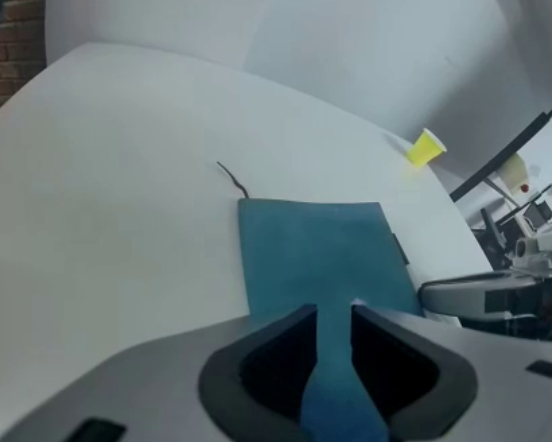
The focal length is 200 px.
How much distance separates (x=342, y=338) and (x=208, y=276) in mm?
104

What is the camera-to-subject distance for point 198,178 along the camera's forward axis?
0.172m

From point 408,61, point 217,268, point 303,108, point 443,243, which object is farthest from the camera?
point 408,61

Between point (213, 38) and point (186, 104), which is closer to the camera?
point (186, 104)

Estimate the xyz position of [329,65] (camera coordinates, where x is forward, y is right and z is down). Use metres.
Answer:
(0.455, 0.122, -0.427)

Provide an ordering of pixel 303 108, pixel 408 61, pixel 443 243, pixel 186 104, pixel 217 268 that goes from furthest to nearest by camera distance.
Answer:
pixel 408 61
pixel 303 108
pixel 443 243
pixel 186 104
pixel 217 268

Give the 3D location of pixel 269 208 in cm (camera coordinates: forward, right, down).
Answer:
(17.7, -0.5, -1.1)

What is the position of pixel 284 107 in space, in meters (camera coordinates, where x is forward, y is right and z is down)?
(0.298, 0.007, -0.179)

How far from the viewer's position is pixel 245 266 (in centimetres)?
14.4

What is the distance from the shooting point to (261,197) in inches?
7.23

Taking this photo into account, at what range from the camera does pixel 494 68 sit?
0.347 m

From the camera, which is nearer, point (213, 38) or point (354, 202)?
point (354, 202)

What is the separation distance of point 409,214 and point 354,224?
0.136m

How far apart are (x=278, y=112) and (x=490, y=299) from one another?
13.04 inches

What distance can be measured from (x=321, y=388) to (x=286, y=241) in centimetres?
11.1

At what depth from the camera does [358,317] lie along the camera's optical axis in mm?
95

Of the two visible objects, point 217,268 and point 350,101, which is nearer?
point 217,268

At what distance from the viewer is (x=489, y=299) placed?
0.315 ft

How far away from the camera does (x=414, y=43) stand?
368 mm

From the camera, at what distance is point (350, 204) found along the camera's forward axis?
214mm

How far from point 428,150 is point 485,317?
0.388 m

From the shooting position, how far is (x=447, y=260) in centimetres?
23.1

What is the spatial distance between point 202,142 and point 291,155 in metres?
0.098
